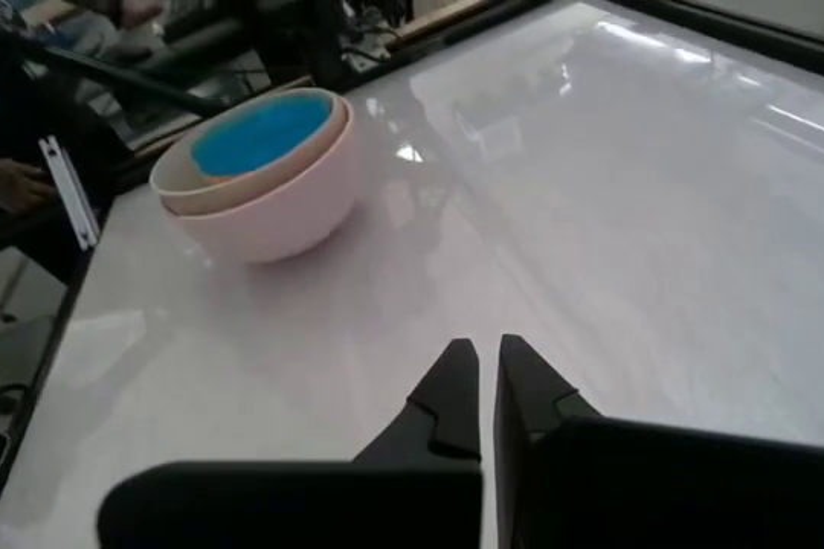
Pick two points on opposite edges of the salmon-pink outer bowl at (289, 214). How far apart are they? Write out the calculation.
Actual span ≈ 15.1 cm
Edge pixels: (213, 256), (354, 151)
Apparent span = √((354 - 213)² + (256 - 151)²) = 176 px
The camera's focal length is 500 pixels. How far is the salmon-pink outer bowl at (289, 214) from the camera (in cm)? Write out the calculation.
Distance = focal length × actual span / apparent span = 500 × 15.1 / 176 = 42.9 cm
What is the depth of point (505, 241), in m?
0.39
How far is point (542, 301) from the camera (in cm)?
33.8
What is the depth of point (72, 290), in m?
0.55
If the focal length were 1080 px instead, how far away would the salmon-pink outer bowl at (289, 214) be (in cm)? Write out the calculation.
Distance = focal length × actual span / apparent span = 1080 × 15.1 / 176 = 92.7 cm
